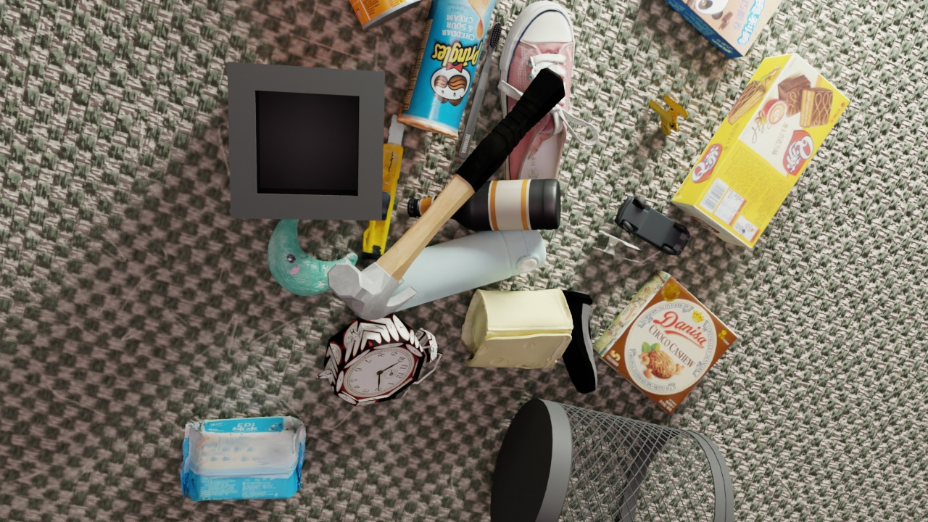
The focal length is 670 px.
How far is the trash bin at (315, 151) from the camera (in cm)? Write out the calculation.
Edges: (228, 137), (383, 137)
Real size ≈ 16.3 cm
Size in the image = 383 − 228 = 155 px
Distance from the camera = focal length × real size / size in the image = 670 × 16.3 / 155 = 70.5 cm
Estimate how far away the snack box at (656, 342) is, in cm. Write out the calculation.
Edges: (698, 300), (628, 381)
Real size ≈ 14.7 cm
Size in the image = √((698 − 628)² + (381 − 300)²) = 107 px
Distance from the camera = focal length × real size / size in the image = 670 × 14.7 / 107 = 92.0 cm
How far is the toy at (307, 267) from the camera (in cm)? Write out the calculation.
Edges: (278, 221), (353, 265)
Real size ≈ 10.4 cm
Size in the image = √((353 − 278)² + (265 − 221)²) = 87 px
Distance from the camera = focal length × real size / size in the image = 670 × 10.4 / 87 = 80.1 cm
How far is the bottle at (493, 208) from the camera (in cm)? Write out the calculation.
Edges: (407, 207), (561, 203)
Real size ≈ 18.3 cm
Size in the image = √((561 − 407)² + (207 − 203)²) = 154 px
Distance from the camera = focal length × real size / size in the image = 670 × 18.3 / 154 = 79.6 cm
